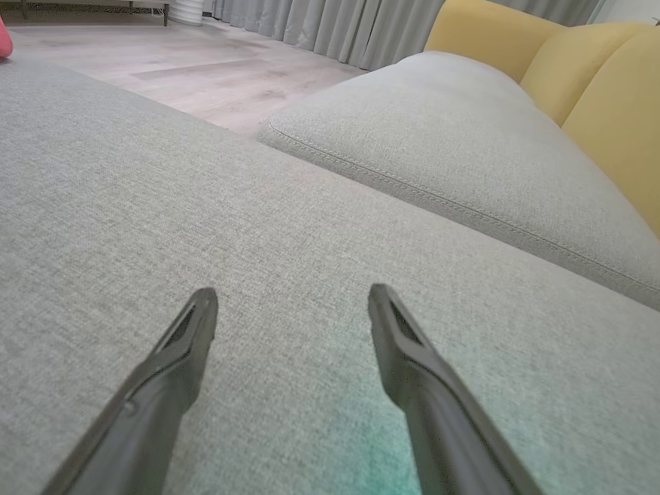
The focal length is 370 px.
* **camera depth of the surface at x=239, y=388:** 9.7 centimeters.
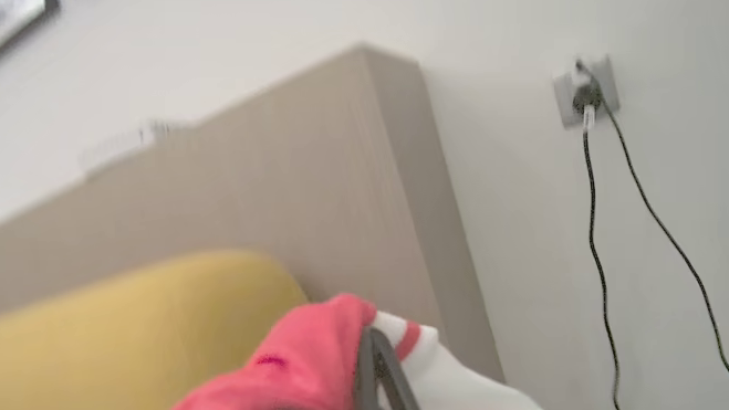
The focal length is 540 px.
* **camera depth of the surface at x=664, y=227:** 88.1 centimeters.
